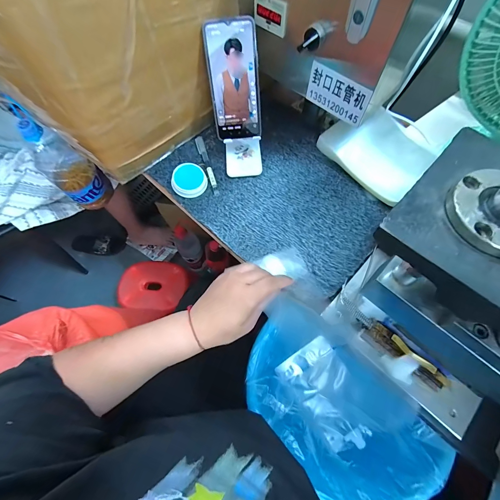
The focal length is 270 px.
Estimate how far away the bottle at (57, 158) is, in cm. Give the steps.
Edges: (0, 103), (112, 196)
Actual span across the line of sight: about 32.8 cm
Span in pixels = sqrt((112 - 0)^2 + (196 - 103)^2) = 146 px
Distance from the camera = focal length * actual span / span in pixels = 270 * 32.8 / 146 = 60.7 cm
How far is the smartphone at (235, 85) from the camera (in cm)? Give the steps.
Edges: (226, 18), (238, 139)
Actual span across the line of sight: about 19.4 cm
Span in pixels = sqrt((238 - 226)^2 + (139 - 18)^2) = 122 px
Distance from the camera = focal length * actual span / span in pixels = 270 * 19.4 / 122 = 42.9 cm
